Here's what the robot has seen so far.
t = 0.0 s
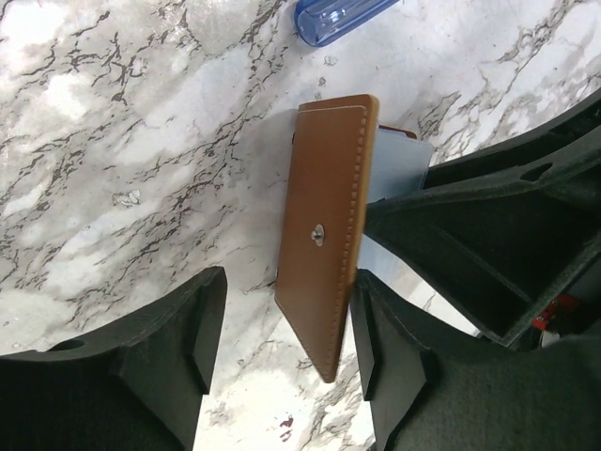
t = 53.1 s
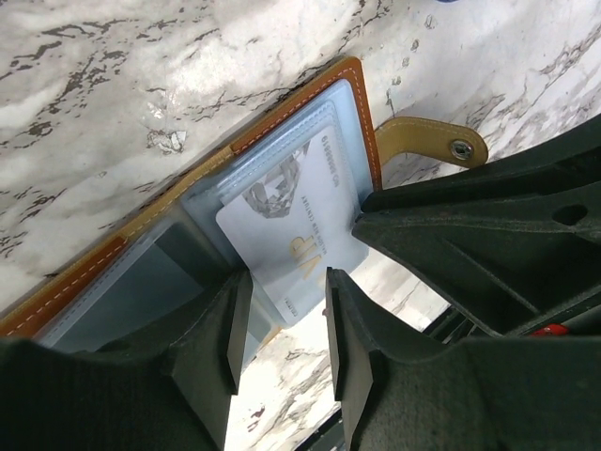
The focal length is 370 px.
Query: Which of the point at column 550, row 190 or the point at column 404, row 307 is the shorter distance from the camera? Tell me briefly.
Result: Looks like the point at column 550, row 190.
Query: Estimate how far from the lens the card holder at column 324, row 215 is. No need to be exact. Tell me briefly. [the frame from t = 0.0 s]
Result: About 15 cm from the camera.
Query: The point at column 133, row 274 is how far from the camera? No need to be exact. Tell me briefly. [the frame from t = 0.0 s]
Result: Approximately 17 cm.
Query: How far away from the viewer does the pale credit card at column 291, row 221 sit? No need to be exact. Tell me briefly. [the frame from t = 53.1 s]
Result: Maybe 14 cm.
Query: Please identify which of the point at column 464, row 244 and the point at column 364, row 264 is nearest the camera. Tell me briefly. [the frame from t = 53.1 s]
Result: The point at column 464, row 244, it seems.
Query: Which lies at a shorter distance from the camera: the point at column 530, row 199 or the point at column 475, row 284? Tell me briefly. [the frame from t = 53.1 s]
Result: The point at column 530, row 199 is nearer.
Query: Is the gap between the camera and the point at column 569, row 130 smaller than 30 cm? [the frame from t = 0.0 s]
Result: Yes
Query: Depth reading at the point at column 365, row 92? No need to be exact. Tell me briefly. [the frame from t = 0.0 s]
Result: About 21 cm from the camera.
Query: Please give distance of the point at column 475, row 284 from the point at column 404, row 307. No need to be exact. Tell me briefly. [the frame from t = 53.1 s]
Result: Straight line: 14 cm.
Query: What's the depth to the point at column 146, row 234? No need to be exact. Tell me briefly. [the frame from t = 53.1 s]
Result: That's 12 cm.
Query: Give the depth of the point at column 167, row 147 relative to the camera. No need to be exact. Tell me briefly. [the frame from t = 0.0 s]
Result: It's 17 cm away.
